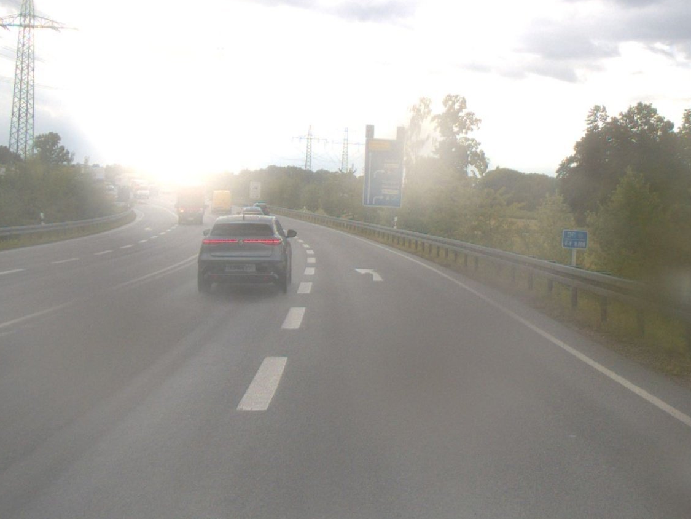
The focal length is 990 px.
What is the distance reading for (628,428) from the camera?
7315 mm

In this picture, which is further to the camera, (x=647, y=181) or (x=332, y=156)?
(x=332, y=156)

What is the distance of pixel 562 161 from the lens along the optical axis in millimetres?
19690

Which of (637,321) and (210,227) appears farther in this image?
(210,227)

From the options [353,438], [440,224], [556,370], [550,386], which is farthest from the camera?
[440,224]

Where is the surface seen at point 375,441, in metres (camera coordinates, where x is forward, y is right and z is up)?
(6.92, 0.21, -1.20)

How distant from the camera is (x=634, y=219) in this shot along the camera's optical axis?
34.3 meters

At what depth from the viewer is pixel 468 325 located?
14248 mm

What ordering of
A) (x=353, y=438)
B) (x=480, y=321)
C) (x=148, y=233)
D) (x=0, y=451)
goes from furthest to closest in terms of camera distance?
1. (x=148, y=233)
2. (x=480, y=321)
3. (x=353, y=438)
4. (x=0, y=451)

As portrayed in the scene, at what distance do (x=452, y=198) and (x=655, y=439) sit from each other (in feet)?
191

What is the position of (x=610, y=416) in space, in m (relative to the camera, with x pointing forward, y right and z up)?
(7.76, 2.07, -1.17)

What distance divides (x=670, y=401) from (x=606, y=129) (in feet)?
38.8

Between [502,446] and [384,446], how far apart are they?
31.5 inches

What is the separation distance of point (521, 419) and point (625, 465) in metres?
1.38

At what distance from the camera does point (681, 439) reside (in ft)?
22.5

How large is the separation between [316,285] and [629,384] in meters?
13.7

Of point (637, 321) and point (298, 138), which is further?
point (298, 138)

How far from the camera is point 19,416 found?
7857mm

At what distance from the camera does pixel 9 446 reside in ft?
22.1

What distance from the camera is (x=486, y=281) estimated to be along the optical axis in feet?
77.1

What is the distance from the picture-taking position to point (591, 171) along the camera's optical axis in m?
19.5

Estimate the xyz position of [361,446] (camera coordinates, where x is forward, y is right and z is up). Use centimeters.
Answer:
(682, 11, -121)

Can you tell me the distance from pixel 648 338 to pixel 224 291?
8202mm
